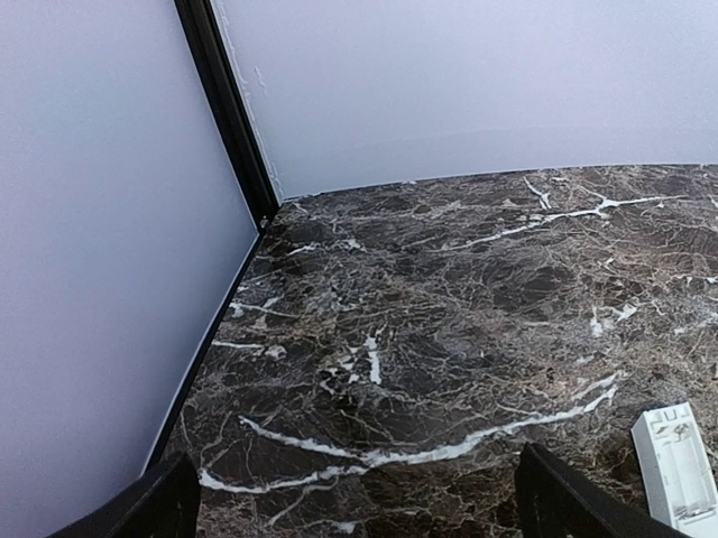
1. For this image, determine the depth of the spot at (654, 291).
21.8 cm
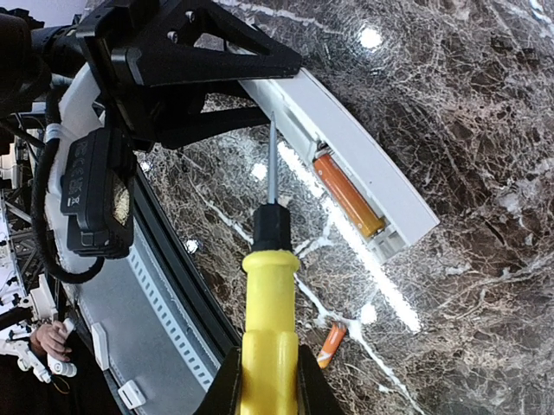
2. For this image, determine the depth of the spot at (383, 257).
12.2 cm
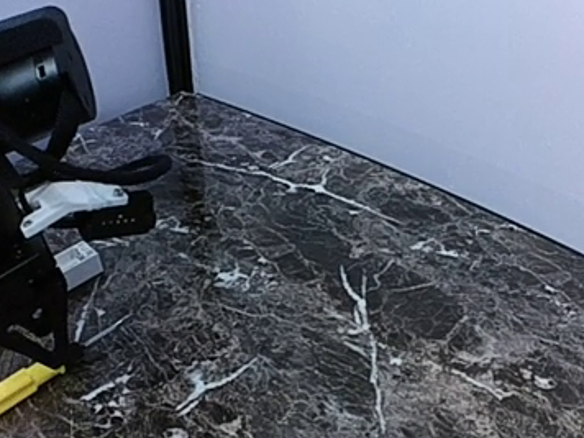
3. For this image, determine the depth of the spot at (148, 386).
37.3 cm
